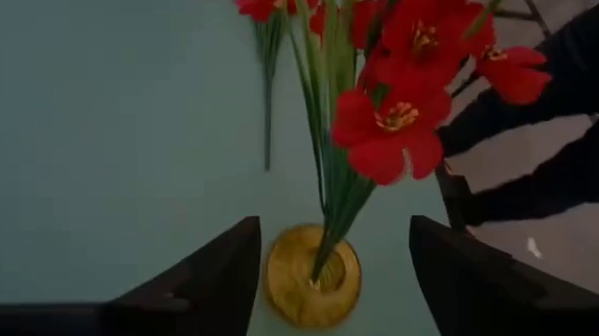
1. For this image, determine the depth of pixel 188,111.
around 13.9 in
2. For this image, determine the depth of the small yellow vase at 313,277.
around 8.3 in
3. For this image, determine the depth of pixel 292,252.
around 8.9 in
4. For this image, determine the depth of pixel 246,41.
around 16.1 in
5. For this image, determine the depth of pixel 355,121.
around 4.6 in
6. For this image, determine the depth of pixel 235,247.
around 3.1 in
